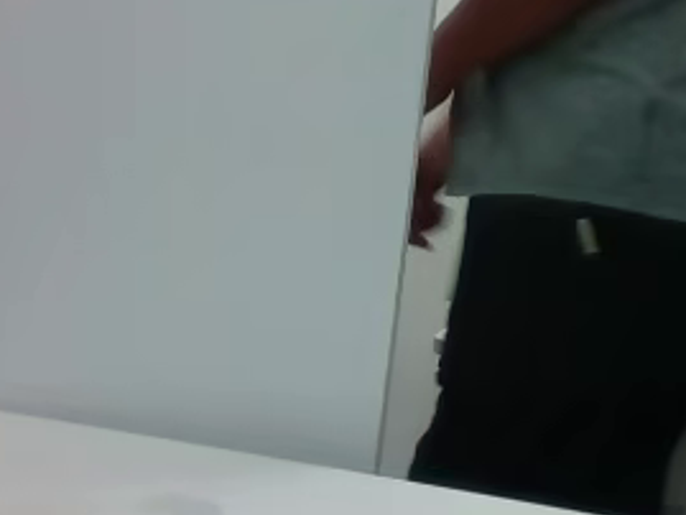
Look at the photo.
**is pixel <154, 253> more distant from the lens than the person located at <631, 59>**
No.

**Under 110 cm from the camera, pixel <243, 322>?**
Yes.

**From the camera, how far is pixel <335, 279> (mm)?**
840

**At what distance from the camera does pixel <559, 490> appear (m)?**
1.039

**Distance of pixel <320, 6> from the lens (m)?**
0.824

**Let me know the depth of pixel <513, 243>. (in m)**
1.035

